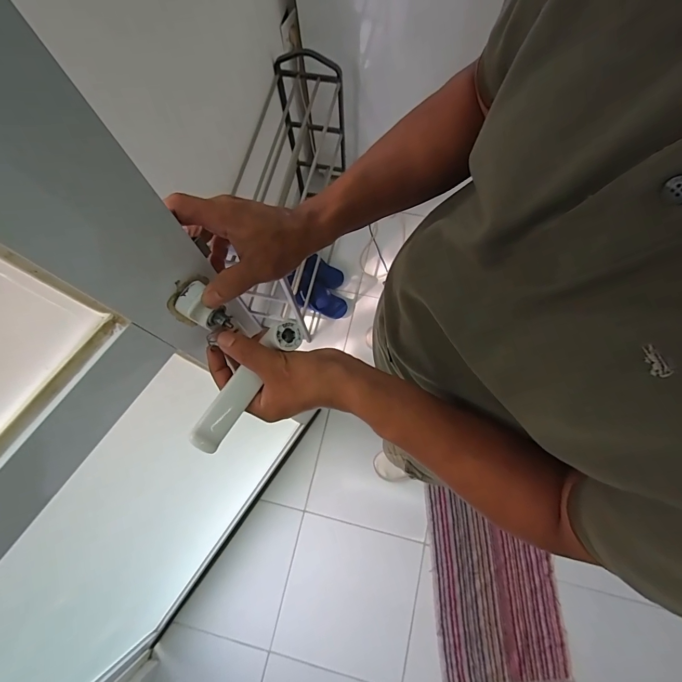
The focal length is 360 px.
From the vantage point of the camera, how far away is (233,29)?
3.785 ft

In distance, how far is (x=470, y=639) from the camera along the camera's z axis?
108.5 centimetres

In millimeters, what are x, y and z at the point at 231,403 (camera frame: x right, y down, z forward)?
(-94, 53, 311)

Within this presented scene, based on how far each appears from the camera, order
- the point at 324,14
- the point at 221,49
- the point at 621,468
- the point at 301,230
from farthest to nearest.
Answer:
the point at 221,49
the point at 324,14
the point at 301,230
the point at 621,468

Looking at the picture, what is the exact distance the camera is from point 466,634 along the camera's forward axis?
3.573 feet

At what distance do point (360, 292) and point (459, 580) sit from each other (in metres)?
1.018

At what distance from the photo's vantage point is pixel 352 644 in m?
1.108

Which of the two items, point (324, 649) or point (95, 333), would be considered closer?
point (95, 333)

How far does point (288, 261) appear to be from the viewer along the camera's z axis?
0.313 meters

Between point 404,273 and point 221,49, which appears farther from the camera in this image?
point 221,49

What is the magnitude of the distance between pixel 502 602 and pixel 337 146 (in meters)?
1.529

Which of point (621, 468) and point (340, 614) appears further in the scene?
point (340, 614)

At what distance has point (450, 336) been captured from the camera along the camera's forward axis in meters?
0.290

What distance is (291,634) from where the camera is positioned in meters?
1.114

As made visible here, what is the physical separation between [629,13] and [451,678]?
4.745ft

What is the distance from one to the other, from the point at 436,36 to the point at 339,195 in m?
1.704

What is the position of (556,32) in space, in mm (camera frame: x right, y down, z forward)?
(116, -166, 195)

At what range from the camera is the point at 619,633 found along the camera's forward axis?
3.533 feet

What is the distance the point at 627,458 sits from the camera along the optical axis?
19.4cm

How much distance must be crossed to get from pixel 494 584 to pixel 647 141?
1.302m

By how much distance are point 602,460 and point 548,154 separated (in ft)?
0.577

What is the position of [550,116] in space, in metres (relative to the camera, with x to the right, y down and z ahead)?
(0.114, -0.122, 0.198)

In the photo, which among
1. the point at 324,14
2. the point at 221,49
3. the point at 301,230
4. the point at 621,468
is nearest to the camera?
the point at 621,468
